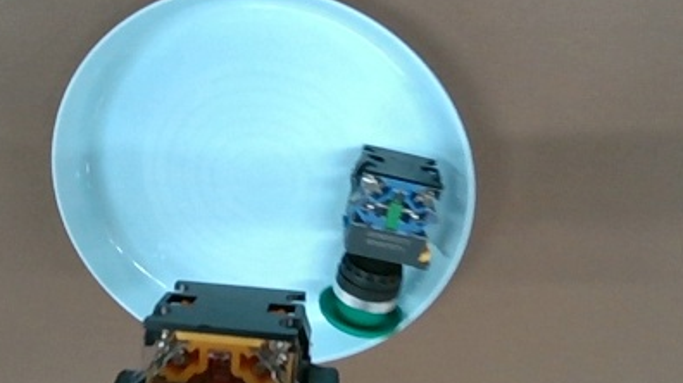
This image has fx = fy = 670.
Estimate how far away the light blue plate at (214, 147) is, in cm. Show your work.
Real span ≈ 18.2 cm
Edges: (58, 115), (472, 214)
Apparent span = √((472 - 58)² + (214 - 115)²) = 426 px
Distance from the camera = focal length · real span / apparent span = 670 · 18.2 / 426 = 28.6 cm
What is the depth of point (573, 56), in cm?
26.6
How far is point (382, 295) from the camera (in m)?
0.287
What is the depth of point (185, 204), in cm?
31.6
